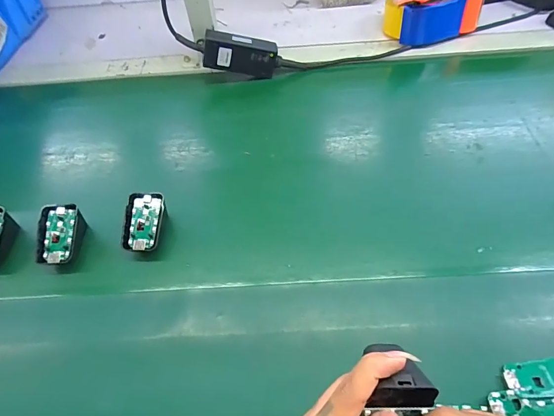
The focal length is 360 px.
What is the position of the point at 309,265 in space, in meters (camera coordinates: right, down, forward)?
(0.037, 0.065, 0.410)

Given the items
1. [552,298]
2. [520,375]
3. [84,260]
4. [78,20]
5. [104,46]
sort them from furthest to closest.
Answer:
[78,20], [104,46], [84,260], [552,298], [520,375]

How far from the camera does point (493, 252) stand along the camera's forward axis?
0.403 metres

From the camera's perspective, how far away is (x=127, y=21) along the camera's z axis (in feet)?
2.504

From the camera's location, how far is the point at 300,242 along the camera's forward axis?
43.0cm

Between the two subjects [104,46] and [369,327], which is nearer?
[369,327]

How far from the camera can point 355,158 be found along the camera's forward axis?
49.6 cm

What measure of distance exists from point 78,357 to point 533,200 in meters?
0.542

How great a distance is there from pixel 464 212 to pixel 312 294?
0.221 meters

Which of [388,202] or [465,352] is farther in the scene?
[388,202]

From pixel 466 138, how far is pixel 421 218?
0.488 feet

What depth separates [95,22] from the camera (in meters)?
0.770

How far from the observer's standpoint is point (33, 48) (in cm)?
71.1

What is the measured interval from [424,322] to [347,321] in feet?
0.246

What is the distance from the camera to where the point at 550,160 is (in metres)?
0.483

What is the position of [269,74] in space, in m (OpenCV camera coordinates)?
(-0.013, -0.226, 0.613)

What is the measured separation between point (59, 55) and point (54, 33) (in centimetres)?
10.2

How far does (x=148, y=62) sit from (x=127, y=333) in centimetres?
50.5

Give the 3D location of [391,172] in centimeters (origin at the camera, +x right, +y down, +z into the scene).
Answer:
(15.3, -4.8, 48.2)

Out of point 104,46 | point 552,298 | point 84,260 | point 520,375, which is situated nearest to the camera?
point 520,375

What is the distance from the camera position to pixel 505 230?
42.8 centimetres

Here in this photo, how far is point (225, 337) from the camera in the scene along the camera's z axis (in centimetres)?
35.6

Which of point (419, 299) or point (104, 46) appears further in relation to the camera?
point (104, 46)
